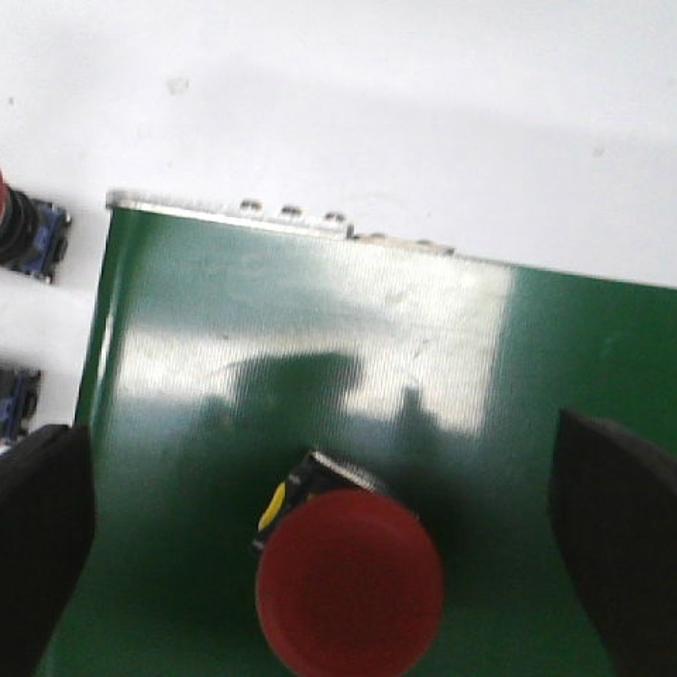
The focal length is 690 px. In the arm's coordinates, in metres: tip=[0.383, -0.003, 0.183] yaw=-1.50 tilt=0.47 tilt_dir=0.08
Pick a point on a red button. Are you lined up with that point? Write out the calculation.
Red button: pixel (350, 581)
Where the gripper would land: (311, 453)
Error right in the image ≈ 0.008 m
Error up in the image ≈ -0.020 m
Image right, in the arm's axes = (cos(yaw), sin(yaw)) = (cos(-1.50), sin(-1.50)) = (0.071, -0.997)
Image up, in the arm's axes = (-sin(yaw), cos(yaw)) = (0.997, 0.071)
Move = error right × image right + error up × image up = 0.008 × (0.071, -0.997) + (-0.020) × (0.997, 0.071) = (-0.019, -0.009) m
Target = tip + move = (0.383, -0.003) + (-0.019, -0.009) = (0.364, -0.012) m
Distance to move = √((-0.019)² + (-0.009)²) = 0.021 m
Lined up (within 0.02 m)? 0.021 ≥ 0.02, so no
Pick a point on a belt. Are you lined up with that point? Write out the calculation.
Belt: pixel (435, 367)
Where the gripper would land: (311, 453)
Error right in the image ≈ 0.038 m
Error up in the image ≈ 0.027 m
Image right, in the arm's axes = (cos(yaw), sin(yaw)) = (cos(-1.50), sin(-1.50)) = (0.071, -0.997)
Image up, in the arm's axes = (-sin(yaw), cos(yaw)) = (0.997, 0.071)
Move = error right × image right + error up × image up = 0.038 × (0.071, -0.997) + 0.027 × (0.997, 0.071) = (0.030, -0.036) m
Target = tip + move = (0.383, -0.003) + (0.030, -0.036) = (0.413, -0.039) m
Distance to move = √(0.030² + (-0.036)²) = 0.047 m
Lined up (within 0.02 m)? 0.047 ≥ 0.02, so no
